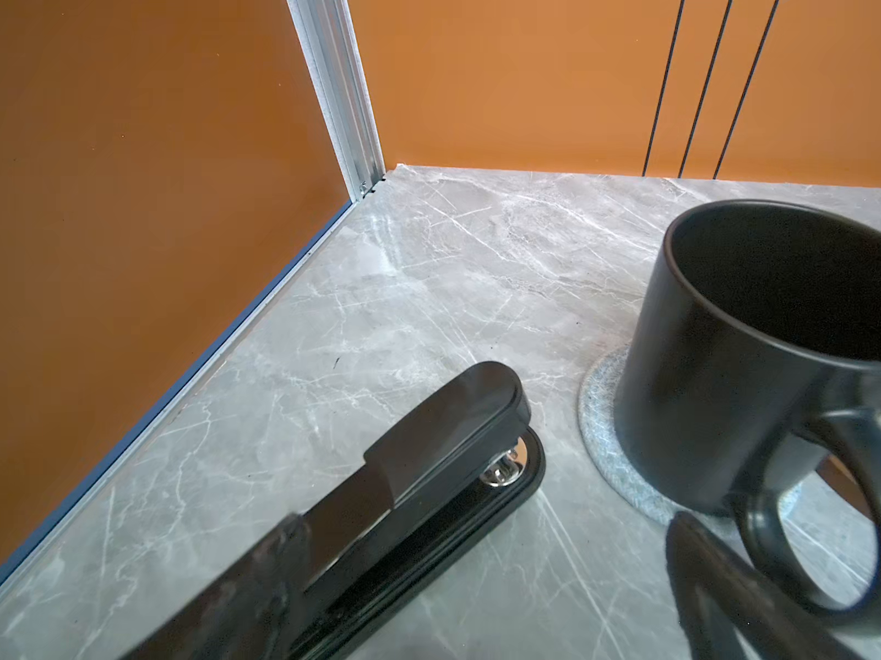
> Please estimate how far the black stapler at (430, 452) lies ahead of the gripper tips along its pointing axis. No need to be exact.
About 4 centimeters.
> What left-right shift would put the TCP in line with the black stapler at (430, 452)? No need to be exact.
Left by 2 centimeters.
